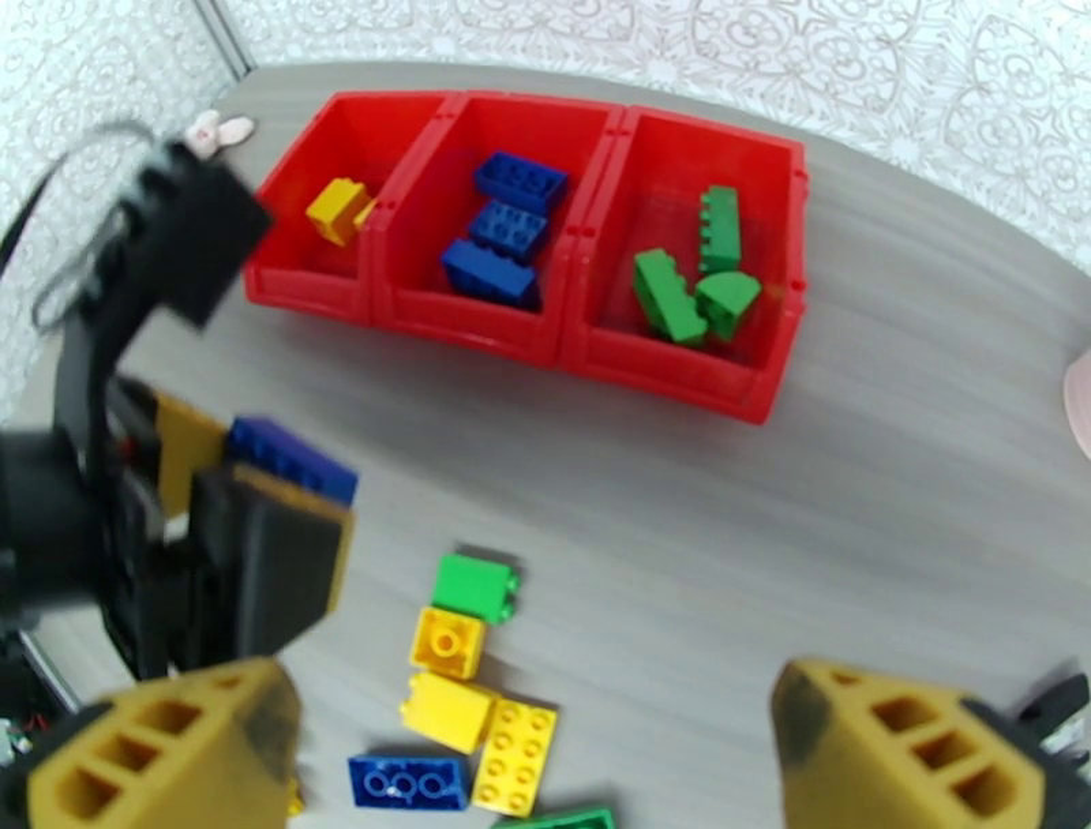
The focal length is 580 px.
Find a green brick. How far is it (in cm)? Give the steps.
Position in the image: (479, 588)
Endpoints: (437, 580), (513, 597)
Apparent size = √((513 − 437)² + (597 − 580)²) = 78 px
Physical size ≈ 4.1 cm
Depth = focal length × physical size ÷ apparent size = 580 × 4.1 ÷ 78 = 30.5 cm
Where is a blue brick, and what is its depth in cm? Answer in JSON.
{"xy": [426, 784], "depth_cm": 24.7}
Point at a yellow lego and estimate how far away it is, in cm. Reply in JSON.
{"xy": [520, 735], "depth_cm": 26.1}
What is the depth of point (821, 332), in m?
0.338
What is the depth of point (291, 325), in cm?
39.3
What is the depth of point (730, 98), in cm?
45.3
